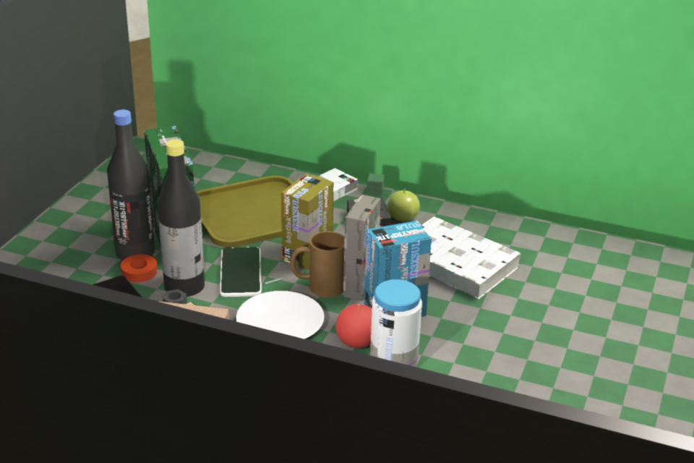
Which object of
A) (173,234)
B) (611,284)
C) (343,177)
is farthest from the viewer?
(343,177)

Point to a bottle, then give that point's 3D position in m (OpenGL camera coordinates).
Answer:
(129, 194), at (-0.406, 0.070, -2.099)

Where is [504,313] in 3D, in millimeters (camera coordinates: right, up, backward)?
(289, -151, -2062)

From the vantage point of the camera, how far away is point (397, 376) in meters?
1.148

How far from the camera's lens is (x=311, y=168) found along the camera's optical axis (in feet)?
8.725

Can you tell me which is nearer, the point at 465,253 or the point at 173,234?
the point at 173,234

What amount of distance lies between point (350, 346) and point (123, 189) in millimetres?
526

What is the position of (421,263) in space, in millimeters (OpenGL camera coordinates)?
(131, -57, -1981)

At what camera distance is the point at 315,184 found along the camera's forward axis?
2.140 m

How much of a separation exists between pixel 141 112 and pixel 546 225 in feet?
7.547

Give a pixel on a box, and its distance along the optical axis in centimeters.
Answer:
[305,215], 210.5 centimeters

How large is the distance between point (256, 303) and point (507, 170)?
721 mm

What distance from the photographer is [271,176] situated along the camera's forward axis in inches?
96.35

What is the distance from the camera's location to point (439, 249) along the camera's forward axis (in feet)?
7.147

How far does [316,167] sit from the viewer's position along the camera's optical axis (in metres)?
2.651

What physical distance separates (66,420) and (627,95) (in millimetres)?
1386

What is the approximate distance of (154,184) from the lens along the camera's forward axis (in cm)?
217.0

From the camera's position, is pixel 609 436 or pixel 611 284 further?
pixel 611 284

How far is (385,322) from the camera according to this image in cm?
184.4
